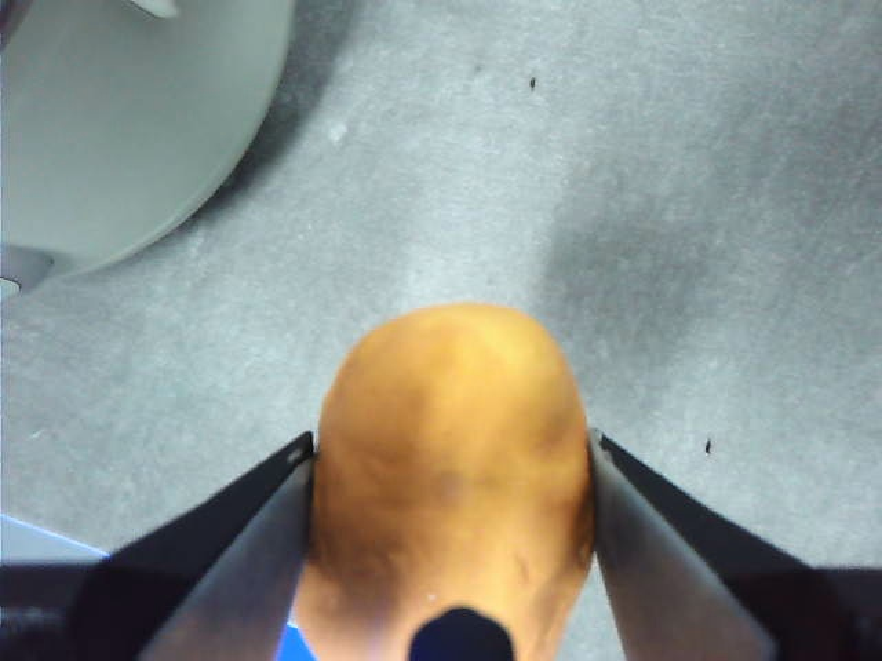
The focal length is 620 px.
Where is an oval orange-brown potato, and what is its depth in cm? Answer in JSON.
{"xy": [451, 492], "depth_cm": 9.7}
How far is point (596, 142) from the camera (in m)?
0.260
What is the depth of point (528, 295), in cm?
26.6
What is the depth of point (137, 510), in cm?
29.4
